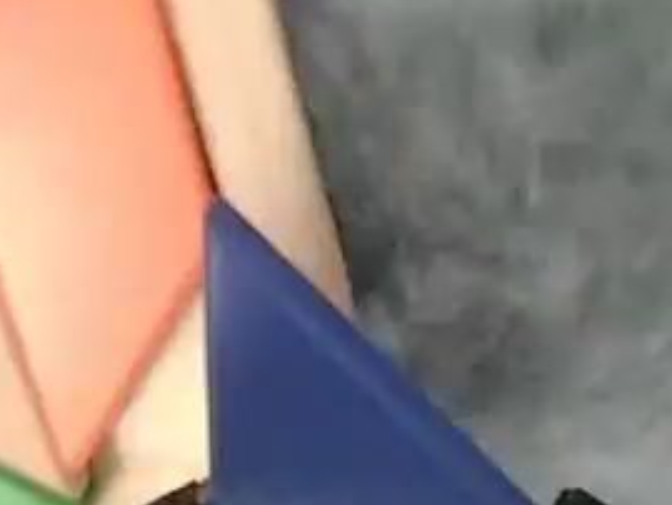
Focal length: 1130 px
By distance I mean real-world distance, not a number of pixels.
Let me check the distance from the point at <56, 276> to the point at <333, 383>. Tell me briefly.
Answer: Approximately 39 mm.
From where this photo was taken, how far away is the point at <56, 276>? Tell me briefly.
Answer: It's 125 mm away.
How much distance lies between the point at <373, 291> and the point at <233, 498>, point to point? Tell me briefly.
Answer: Close to 34 mm.
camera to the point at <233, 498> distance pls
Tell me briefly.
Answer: I'd say 111 mm.
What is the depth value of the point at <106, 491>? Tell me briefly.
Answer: Depth: 140 mm.
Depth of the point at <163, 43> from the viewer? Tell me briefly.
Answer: I'd estimate 117 mm.
